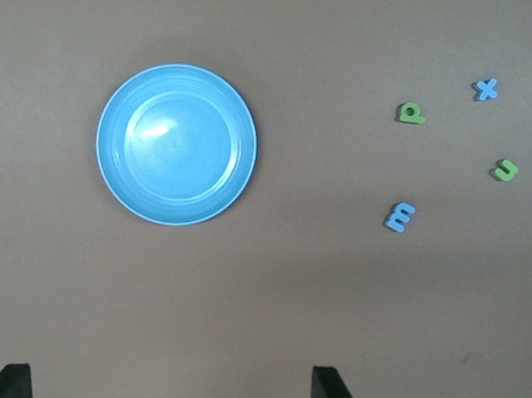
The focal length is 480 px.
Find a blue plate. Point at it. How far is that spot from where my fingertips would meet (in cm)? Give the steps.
Where the fingertips would meet: at (171, 393), depth ~ 16.4 cm
Blue plate: at (176, 136), depth ~ 60.6 cm
Ahead = object depth - fingertip depth = 60.6 - 16.4 = 44.2 cm
Right of the fingertips ~ -2.0 cm
Down from the fingertips ~ -16.2 cm
Distance = sqrt(ahead**2 + right**2 + down**2) = sqrt(44.2**2 + (-2.0)**2 + (-16.2)**2) = 47.1 cm
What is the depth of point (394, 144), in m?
0.61
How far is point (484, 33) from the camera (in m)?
0.59
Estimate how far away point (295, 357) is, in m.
0.65
